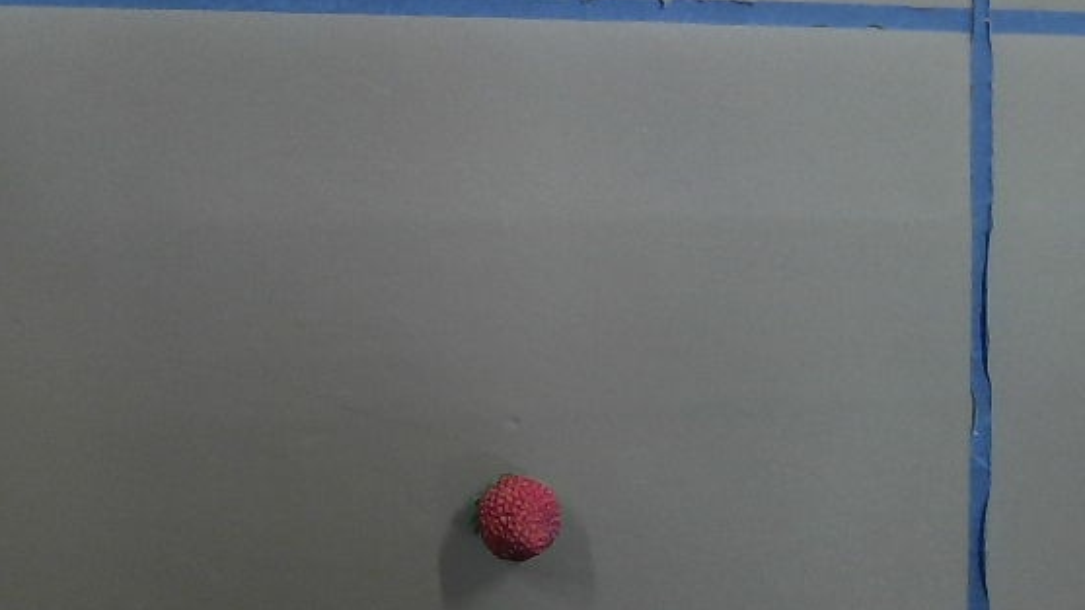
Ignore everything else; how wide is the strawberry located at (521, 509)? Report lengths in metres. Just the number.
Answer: 0.03
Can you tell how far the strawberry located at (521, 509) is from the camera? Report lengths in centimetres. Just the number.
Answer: 32
